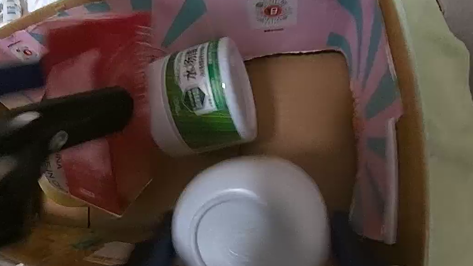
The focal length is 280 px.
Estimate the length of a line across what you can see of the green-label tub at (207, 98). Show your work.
Actual size ≈ 6.2 cm
Opposite edges: (187, 48), (209, 151)
Size in the image = √((209 − 187)² + (151 − 48)²) = 105 px
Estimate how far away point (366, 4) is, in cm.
13.5
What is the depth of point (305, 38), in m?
0.187
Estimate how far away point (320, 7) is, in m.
0.154
